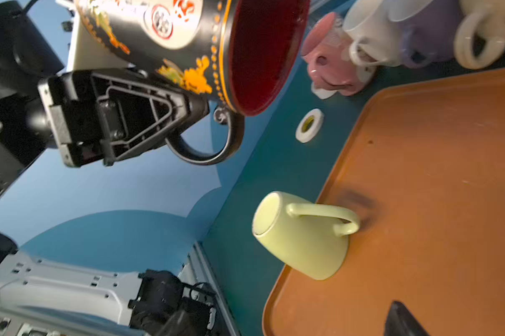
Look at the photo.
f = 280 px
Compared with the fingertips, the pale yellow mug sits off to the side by 4 centimeters right.
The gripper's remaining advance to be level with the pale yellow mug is 20 centimeters.
